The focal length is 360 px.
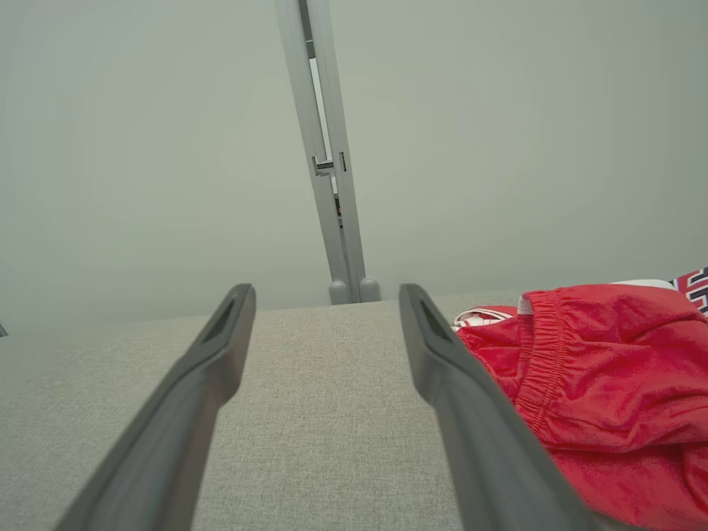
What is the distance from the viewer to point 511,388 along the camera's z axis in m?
0.244

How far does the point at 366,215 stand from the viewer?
2.205 ft

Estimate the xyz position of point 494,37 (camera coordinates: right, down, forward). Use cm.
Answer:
(20.2, -32.8, 53.9)

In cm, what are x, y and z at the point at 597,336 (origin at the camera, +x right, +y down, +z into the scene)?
(15.1, 4.4, 24.2)

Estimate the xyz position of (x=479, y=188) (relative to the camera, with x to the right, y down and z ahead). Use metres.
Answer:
(0.209, -0.131, 0.639)

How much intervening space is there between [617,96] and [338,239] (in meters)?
0.481

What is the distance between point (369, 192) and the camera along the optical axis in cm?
65.1

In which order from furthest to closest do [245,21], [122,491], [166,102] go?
[166,102] → [245,21] → [122,491]

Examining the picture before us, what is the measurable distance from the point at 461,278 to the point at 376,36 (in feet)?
1.438

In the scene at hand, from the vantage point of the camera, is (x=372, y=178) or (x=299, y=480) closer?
(x=299, y=480)

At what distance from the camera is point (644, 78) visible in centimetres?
55.3

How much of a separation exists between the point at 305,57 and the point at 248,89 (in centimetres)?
10.7

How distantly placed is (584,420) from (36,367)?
55.4 cm

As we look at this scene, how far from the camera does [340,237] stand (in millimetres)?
701

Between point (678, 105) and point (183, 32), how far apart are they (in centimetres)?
76.1

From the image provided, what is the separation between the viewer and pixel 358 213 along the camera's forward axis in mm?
672

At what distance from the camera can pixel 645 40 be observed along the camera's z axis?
1.742ft

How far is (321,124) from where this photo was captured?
1.996ft

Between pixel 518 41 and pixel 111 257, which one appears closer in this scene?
pixel 518 41

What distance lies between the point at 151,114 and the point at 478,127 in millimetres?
553

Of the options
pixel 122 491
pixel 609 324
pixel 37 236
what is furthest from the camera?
pixel 37 236

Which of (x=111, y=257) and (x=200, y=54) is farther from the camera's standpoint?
(x=111, y=257)

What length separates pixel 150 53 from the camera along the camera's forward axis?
559 millimetres
